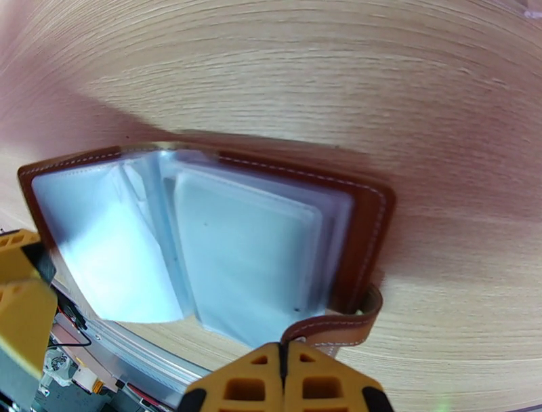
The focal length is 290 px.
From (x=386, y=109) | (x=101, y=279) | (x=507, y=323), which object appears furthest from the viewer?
(x=101, y=279)

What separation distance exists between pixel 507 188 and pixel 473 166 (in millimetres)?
15

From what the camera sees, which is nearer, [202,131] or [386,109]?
[386,109]

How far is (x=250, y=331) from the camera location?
12.9 centimetres

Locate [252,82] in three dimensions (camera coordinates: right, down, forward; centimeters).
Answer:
(-0.8, -3.8, 7.6)

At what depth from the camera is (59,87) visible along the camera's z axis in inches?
4.01

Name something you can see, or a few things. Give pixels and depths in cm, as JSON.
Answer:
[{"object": "snap strap", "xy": [332, 330], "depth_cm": 9.2}]

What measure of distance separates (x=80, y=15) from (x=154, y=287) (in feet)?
0.45

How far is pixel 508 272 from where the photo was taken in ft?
0.26

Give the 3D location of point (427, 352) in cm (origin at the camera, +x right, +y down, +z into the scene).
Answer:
(7.4, 7.0, 11.5)

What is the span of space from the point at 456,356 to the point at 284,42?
158 millimetres

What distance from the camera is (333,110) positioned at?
2.90 inches

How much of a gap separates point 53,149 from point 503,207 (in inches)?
8.92

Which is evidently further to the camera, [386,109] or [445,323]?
[445,323]

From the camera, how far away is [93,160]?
9.2 centimetres

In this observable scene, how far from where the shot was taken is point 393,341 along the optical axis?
11.8 centimetres

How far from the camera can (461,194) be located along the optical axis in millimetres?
73

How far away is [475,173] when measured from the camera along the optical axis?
0.07 meters
